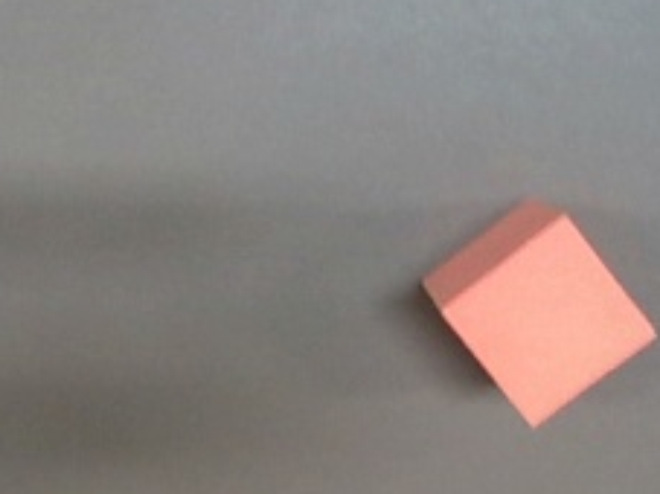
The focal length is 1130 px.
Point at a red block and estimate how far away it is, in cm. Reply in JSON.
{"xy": [530, 294], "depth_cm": 42.5}
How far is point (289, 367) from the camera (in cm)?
49.8
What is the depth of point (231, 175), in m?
0.484
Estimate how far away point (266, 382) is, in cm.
50.0
